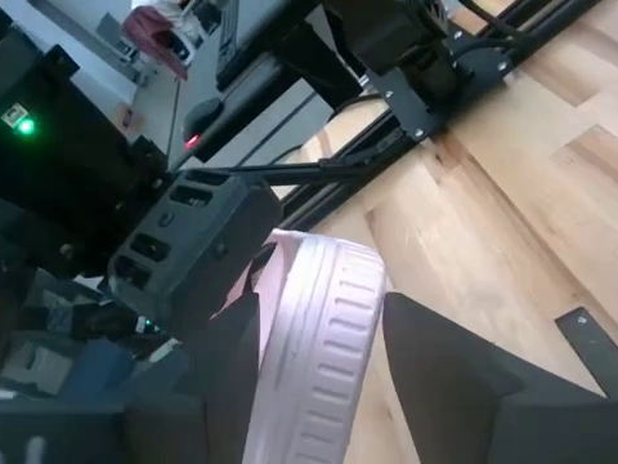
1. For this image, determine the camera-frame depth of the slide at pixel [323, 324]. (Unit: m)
0.109 m
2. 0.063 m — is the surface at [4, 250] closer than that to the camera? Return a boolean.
false
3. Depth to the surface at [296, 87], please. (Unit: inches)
32.9 in
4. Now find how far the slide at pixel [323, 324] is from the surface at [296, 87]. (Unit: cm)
79.3 cm
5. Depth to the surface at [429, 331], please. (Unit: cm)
8.2 cm
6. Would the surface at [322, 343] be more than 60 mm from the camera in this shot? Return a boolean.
true
